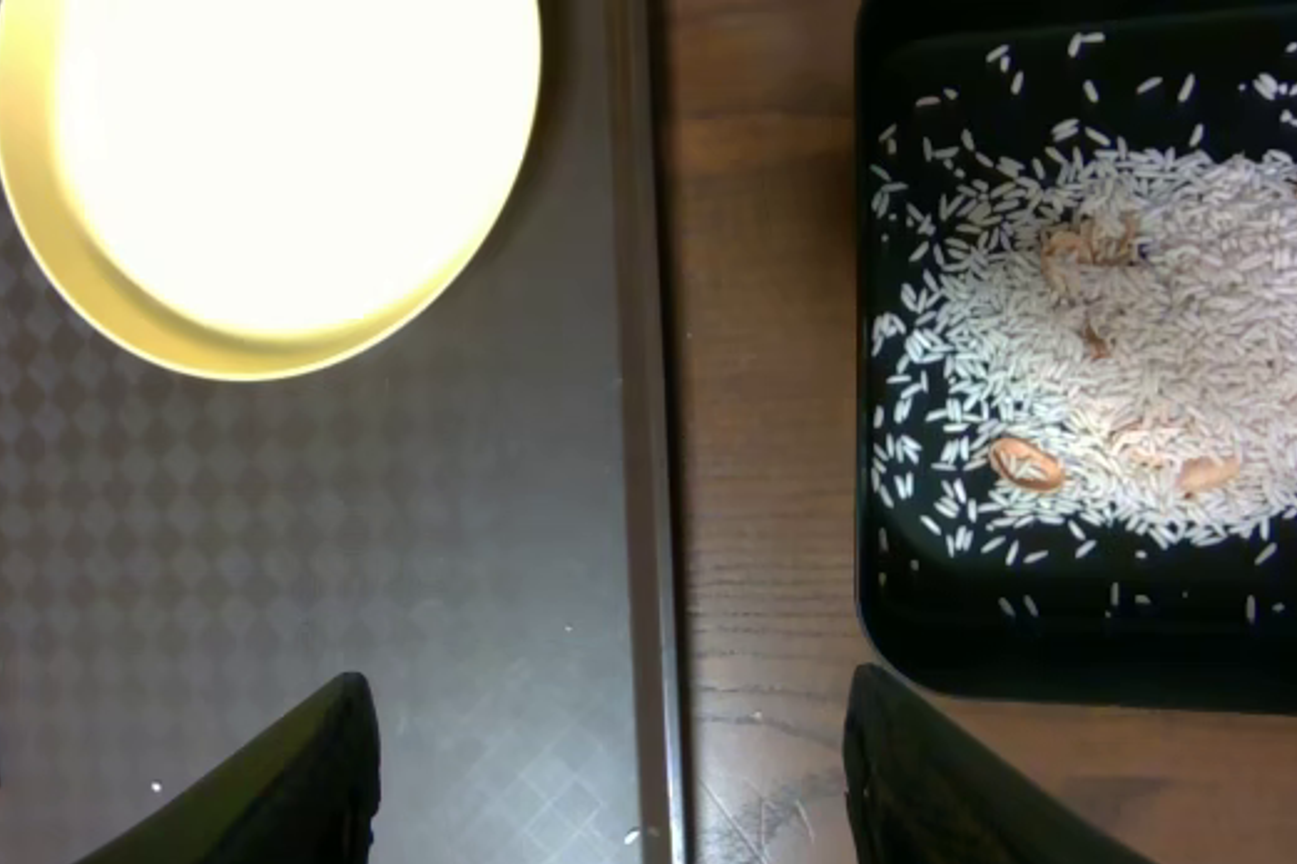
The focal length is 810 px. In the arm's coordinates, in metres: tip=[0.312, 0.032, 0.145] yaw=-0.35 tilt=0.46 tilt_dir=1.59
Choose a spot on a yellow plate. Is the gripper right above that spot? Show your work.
Yellow plate: pixel (262, 150)
Spot straight below the gripper: (688, 559)
Error right in the image ≈ -0.138 m
Error up in the image ≈ 0.131 m
Image right, in the arm's axes = (cos(yaw), sin(yaw)) = (cos(-0.35), sin(-0.35)) = (0.939, -0.343)
Image up, in the arm's axes = (-sin(yaw), cos(yaw)) = (0.343, 0.939)
Move = error right × image right + error up × image up = -0.138 × (0.939, -0.343) + 0.131 × (0.343, 0.939) = (-0.085, 0.170) m
Goal = tip + move = (0.312, 0.032) + (-0.085, 0.170) = (0.227, 0.202) m
Distance to move = √((-0.085)² + 0.170²) = 0.190 m
Lined up (within 0.02 m)? 0.190 ≥ 0.02, so no
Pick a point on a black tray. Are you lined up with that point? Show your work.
Black tray: pixel (1176, 651)
Spot straight below the gripper: (688, 559)
Error right in the image ≈ 0.133 m
Error up in the image ≈ -0.021 m
Image right, in the arm's axes = (cos(yaw), sin(yaw)) = (cos(-0.35), sin(-0.35)) = (0.939, -0.343)
Image up, in the arm's axes = (-sin(yaw), cos(yaw)) = (0.343, 0.939)
Move = error right × image right + error up × image up = 0.133 × (0.939, -0.343) + (-0.021) × (0.343, 0.939) = (0.118, -0.065) m
Goal = tip + move = (0.312, 0.032) + (0.118, -0.065) = (0.430, -0.033) m
Distance to move = √(0.118² + (-0.065)²) = 0.135 m
Lined up (within 0.02 m)? 0.135 ≥ 0.02, so no
